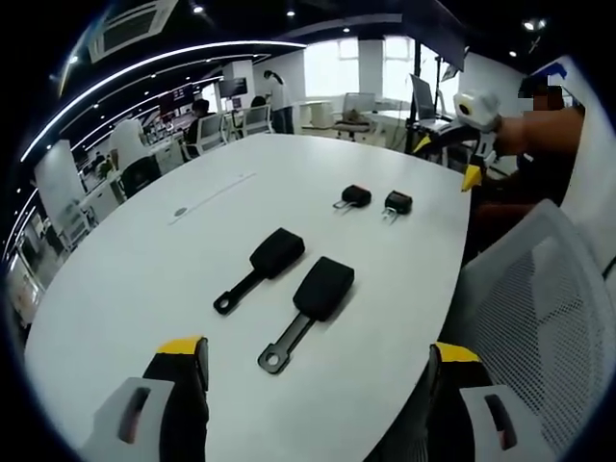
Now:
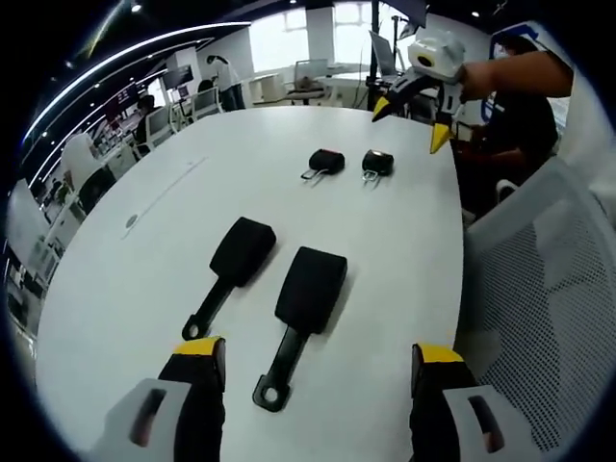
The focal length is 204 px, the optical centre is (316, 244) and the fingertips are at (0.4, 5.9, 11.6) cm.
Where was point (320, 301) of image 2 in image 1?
[328, 298]
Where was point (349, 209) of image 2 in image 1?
[367, 236]
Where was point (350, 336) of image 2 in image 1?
[347, 328]
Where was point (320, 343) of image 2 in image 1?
[322, 328]
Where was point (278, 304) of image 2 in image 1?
[296, 294]
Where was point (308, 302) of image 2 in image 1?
[320, 293]
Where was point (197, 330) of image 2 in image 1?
[228, 303]
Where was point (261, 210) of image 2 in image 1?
[297, 224]
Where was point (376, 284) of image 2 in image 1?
[378, 293]
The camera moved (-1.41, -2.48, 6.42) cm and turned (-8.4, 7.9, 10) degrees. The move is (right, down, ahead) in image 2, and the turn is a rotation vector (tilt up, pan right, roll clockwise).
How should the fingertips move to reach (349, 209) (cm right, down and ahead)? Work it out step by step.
Same point in image 1: (367, 236)
Lens distortion: small
Corrected for the turn = (367, 236) rotated by (8.4, -7.9, -10) degrees = (334, 200)
Parallax in x = 334 - 349 = -15 px
Pixels from centre = 334 - 316 = 18 px
Depth = (focal length × move right - pixels from centre × move ahead) / parallax = (204 × (-1.41) - 18 × 6.42) / (-15) = (-287.64 - 115.56) / (-15) = -403.2 / (-15) = 26.9 cm
Right of the camera ≈ 4.5 cm
Down from the camera ≈ -4.8 cm
From the fingertips = (right, down, depth) - fingertips = (4.5, -4.8, 26.9) - (0.4, 5.9, 11.6) = (4.1, -10.7, 15.3) cm
Between the fingers? no
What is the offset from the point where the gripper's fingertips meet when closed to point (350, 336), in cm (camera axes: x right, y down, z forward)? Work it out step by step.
Same point in image 1: (347, 328)
Lens distortion: small
Corrected for the turn = (347, 328) rotated by (8.4, -7.9, -10) degrees = (329, 290)
Parallax in y = 290 - 336 = -46 px
Pixels from centre = 290 - 244 = 46 px
Depth = (focal length × move down - pixels from centre × move ahead) / parallax = (204 × (-2.48) - 46 × 6.42) / (-46) = (-505.92 - 295.32) / (-46) = -801.24 / (-46) = 17.4 cm
Right of the camera ≈ 3.2 cm
Down from the camera ≈ 8.5 cm
From the fingertips = (right, down, depth) - fingertips = (3.2, 8.5, 17.4) - (0.4, 5.9, 11.6) = (2.8, 2.6, 5.8) cm
Between the fingers? no
